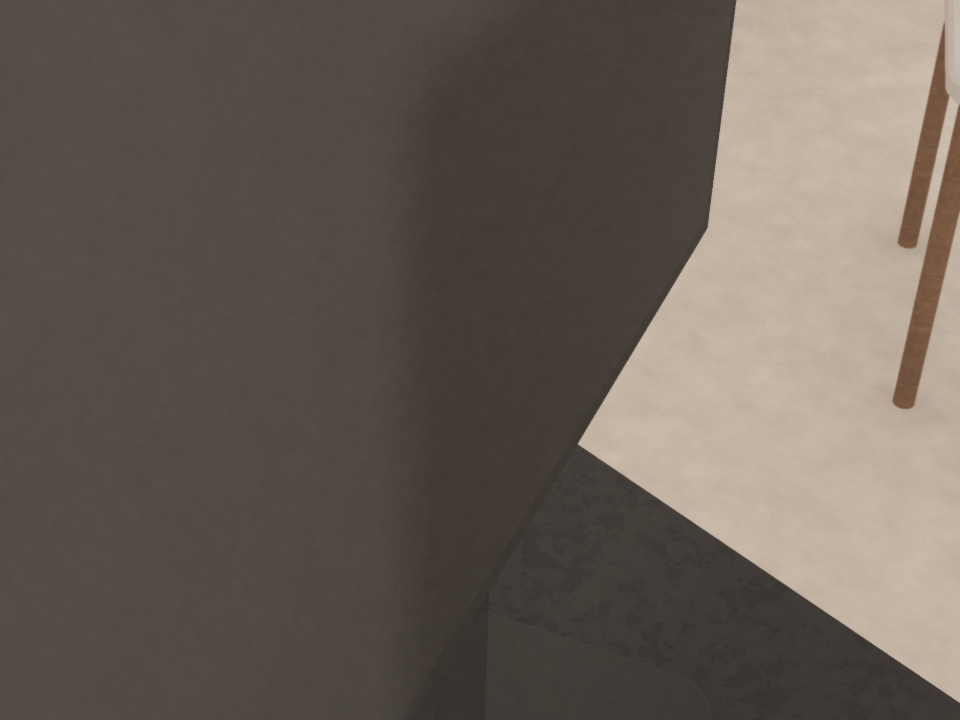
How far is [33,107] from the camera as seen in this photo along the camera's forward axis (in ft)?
0.951

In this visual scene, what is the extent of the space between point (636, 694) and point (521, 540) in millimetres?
126

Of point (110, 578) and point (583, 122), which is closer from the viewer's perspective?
point (110, 578)

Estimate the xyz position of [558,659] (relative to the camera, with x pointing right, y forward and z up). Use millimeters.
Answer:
(38, 800, -145)

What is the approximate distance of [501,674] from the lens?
791mm

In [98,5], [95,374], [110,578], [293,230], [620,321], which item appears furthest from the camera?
[620,321]

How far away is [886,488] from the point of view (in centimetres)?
198.6

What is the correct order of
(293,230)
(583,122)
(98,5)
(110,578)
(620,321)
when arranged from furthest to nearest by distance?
(620,321) → (583,122) → (293,230) → (110,578) → (98,5)

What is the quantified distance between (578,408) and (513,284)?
14.4 centimetres

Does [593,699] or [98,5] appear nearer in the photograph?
[98,5]

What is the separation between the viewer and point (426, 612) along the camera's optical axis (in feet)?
1.915

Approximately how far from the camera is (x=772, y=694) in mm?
798

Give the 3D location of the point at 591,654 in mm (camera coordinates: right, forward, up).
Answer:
(54, 803, -143)

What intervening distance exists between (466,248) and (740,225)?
1.966m

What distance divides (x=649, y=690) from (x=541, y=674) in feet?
0.170

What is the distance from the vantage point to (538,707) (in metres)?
0.776

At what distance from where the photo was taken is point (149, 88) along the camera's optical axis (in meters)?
0.324

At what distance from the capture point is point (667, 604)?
2.771 ft

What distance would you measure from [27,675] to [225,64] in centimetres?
13.3

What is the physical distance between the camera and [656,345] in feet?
7.227

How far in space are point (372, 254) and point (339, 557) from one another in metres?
0.096

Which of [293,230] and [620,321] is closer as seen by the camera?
[293,230]

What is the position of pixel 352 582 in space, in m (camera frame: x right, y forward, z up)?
(-0.039, 0.505, -0.068)
